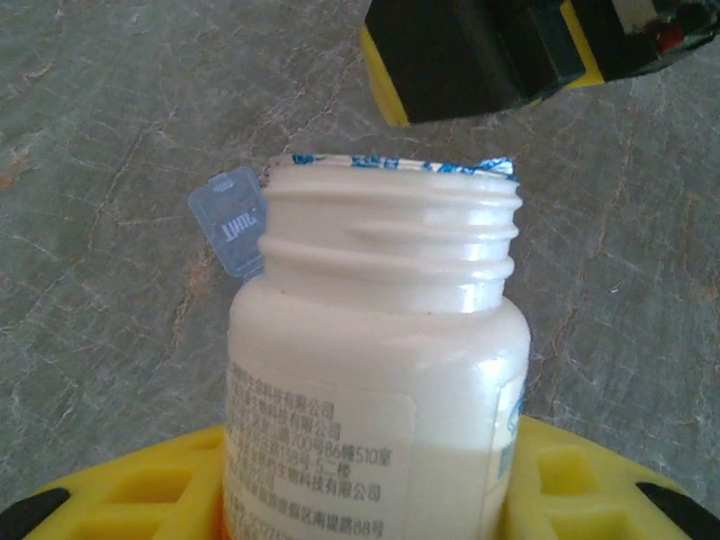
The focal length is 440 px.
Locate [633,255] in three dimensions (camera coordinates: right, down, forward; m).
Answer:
(0.163, -0.009, 0.256)

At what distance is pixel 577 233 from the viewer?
0.254 meters

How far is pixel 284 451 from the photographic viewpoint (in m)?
0.056

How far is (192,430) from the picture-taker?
0.176m

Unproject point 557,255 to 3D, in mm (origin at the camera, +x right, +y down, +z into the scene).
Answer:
(113, -8, 245)

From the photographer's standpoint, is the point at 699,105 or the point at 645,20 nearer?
the point at 645,20

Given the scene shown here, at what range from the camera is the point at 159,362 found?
0.602 ft

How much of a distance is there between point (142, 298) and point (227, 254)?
4.9cm

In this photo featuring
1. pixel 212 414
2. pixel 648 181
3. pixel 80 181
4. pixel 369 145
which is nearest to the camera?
pixel 212 414

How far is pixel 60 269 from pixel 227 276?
7.1cm

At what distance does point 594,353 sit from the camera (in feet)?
0.738

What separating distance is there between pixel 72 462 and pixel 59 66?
197 mm

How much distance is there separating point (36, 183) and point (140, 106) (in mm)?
64

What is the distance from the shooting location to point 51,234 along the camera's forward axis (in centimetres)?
19.5

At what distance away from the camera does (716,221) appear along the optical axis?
11.06 inches

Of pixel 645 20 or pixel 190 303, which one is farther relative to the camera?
pixel 190 303

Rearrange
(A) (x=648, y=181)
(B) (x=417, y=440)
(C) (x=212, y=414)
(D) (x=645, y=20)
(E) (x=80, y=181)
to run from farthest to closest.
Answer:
(A) (x=648, y=181) → (E) (x=80, y=181) → (C) (x=212, y=414) → (D) (x=645, y=20) → (B) (x=417, y=440)

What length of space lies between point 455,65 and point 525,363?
92 millimetres

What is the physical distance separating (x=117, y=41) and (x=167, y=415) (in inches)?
8.09

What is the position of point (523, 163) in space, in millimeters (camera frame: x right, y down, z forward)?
(103, -65, 267)

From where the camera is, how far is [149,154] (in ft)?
0.722

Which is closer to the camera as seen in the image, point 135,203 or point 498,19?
point 498,19

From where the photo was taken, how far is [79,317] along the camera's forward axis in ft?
0.604
